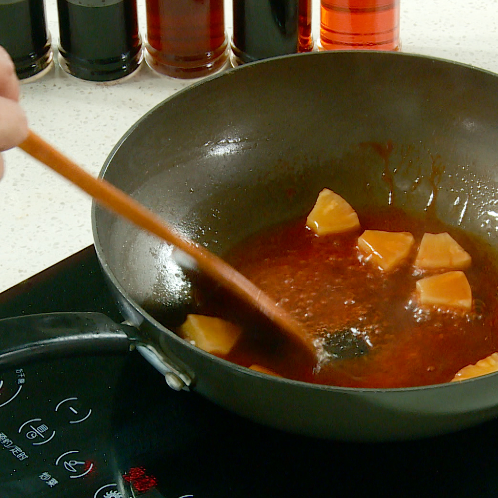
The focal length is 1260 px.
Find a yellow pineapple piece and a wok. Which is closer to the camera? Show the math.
Yellow pineapple piece: at (210, 333), depth ≈ 72.6 cm
Wok: at (428, 165), depth ≈ 85.5 cm
Comparison: 72.6 < 85.5
Answer: yellow pineapple piece
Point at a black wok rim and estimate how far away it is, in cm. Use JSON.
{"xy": [369, 390], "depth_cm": 58.8}
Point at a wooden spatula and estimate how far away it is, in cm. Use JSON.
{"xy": [173, 238], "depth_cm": 67.7}
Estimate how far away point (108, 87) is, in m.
0.929
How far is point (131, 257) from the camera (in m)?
0.735
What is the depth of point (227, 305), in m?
0.758
